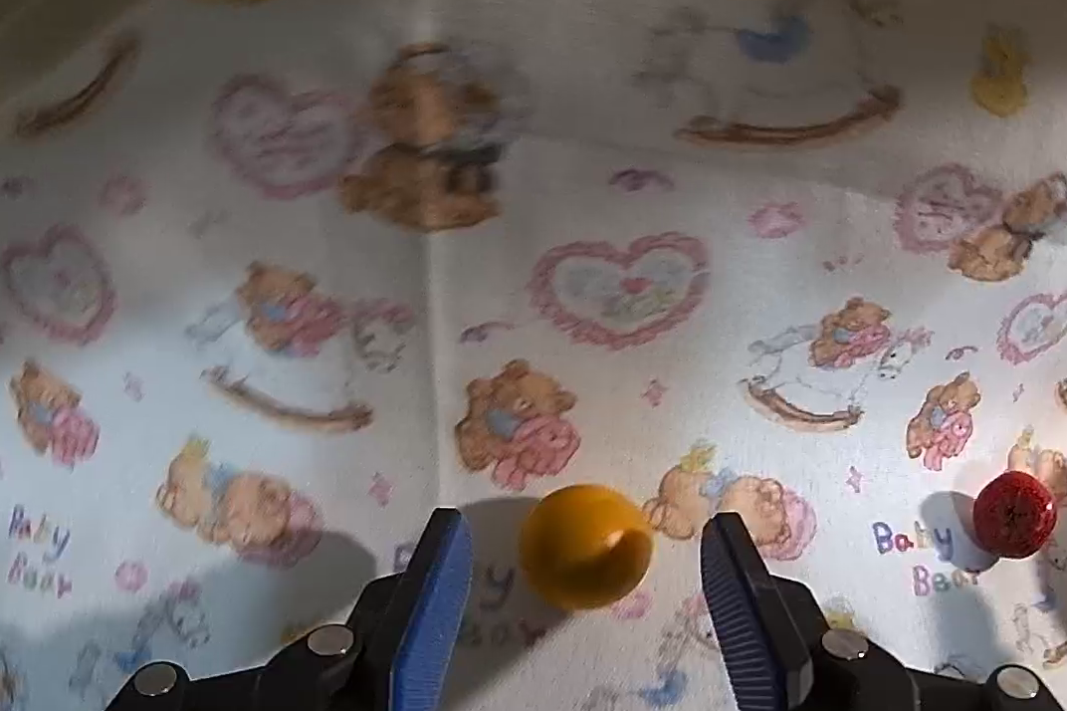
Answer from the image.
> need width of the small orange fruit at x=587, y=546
Roughly 3.0 cm.
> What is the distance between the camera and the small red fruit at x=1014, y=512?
Roughly 14.7 cm.
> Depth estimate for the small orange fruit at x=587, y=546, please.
Roughly 12.4 cm.
